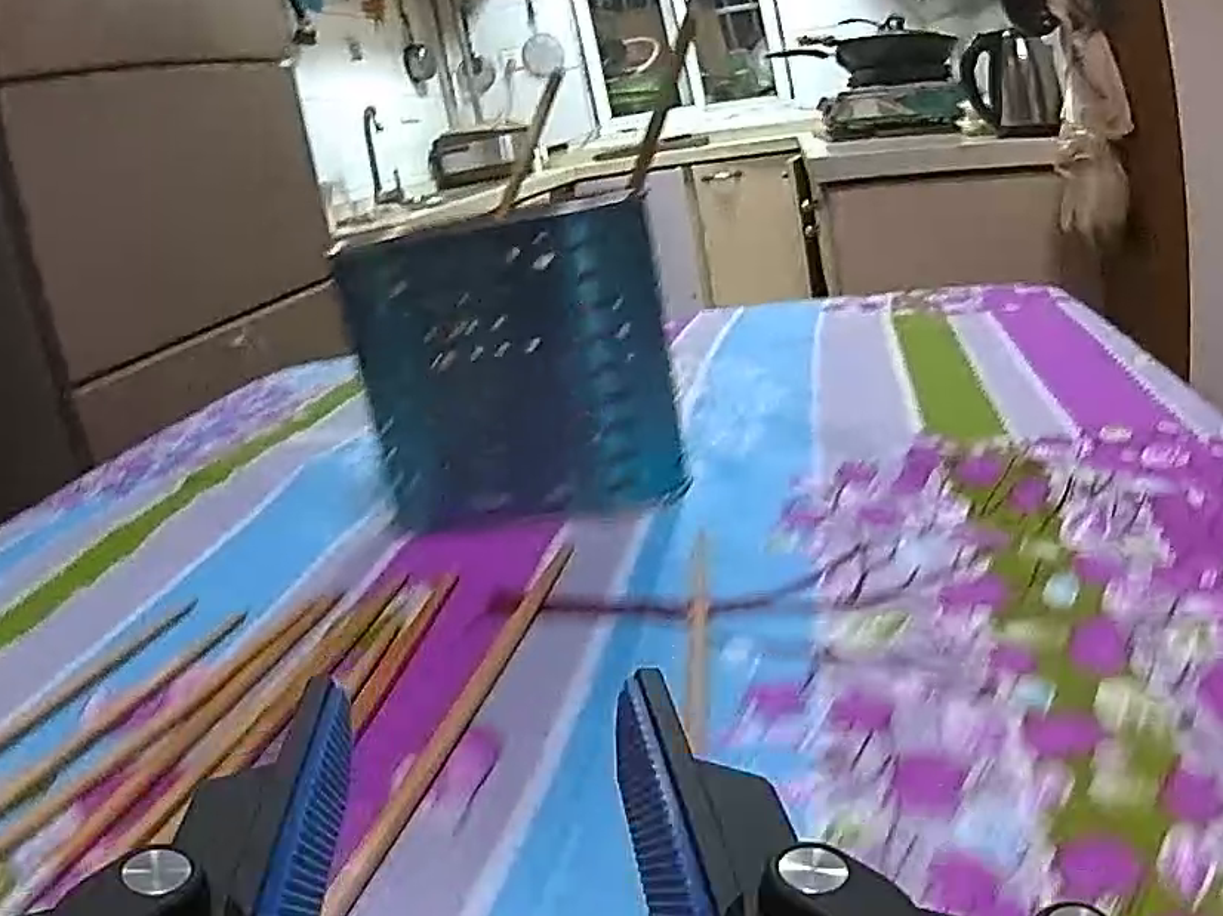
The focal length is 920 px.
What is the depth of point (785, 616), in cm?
29.7
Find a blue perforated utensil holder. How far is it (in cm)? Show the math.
Location: (511, 342)
Edge pixels: (369, 397), (664, 340)
Apparent size = √((664 - 369)² + (397 - 340)²) = 300 px
True size ≈ 13.9 cm
Depth = focal length · true size / apparent size = 920 · 13.9 / 300 = 42.6 cm
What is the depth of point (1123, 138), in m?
1.077
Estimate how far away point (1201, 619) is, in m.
0.219
